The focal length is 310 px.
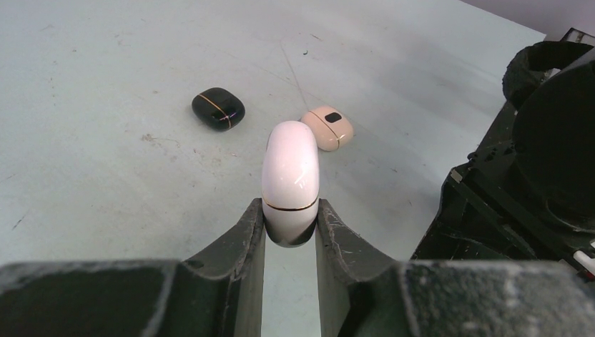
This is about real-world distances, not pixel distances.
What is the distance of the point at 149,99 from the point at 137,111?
0.02 metres

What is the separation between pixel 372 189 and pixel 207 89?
0.22 metres

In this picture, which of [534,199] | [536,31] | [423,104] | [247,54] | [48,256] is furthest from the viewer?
[536,31]

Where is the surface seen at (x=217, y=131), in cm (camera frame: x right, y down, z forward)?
(-8.5, -3.9, 32.5)

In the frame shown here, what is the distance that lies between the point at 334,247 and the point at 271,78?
333 millimetres

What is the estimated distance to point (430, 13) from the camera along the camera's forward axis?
21.24 inches

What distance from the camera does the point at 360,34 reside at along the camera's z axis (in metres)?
0.47

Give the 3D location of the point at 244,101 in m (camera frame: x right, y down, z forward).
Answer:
(-0.061, -0.077, 0.356)

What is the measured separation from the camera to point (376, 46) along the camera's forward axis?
0.46 m

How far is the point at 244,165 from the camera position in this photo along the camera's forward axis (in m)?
0.30

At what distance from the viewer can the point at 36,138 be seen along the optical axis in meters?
0.30

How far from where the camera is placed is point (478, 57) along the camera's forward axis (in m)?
0.47

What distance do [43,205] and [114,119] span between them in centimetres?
10.8

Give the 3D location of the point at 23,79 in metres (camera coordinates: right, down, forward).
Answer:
(-0.310, -0.101, 0.346)

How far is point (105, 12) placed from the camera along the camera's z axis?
1.459 ft

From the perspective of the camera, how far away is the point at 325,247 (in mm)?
97

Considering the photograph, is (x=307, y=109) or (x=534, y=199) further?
(x=307, y=109)

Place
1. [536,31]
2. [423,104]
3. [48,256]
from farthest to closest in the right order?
[536,31]
[423,104]
[48,256]

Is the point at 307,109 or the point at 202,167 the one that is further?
the point at 307,109

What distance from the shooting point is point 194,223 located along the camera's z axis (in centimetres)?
26.0

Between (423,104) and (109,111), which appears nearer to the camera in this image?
(109,111)

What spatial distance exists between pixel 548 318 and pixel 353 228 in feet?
0.80

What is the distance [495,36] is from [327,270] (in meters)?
0.59
